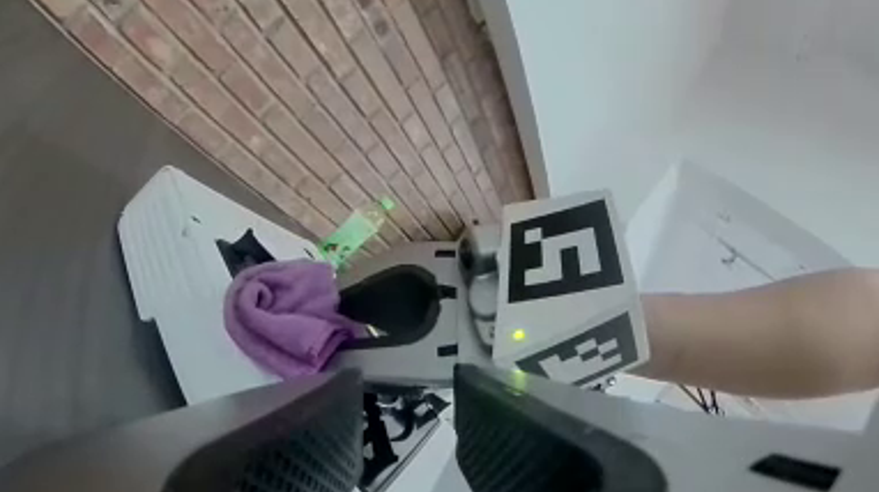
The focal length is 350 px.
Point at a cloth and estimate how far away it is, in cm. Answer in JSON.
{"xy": [281, 309], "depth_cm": 18.7}
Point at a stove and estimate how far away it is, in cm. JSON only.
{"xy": [176, 272], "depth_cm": 22.2}
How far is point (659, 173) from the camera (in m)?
1.332
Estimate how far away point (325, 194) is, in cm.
84.9
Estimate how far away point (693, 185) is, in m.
1.464
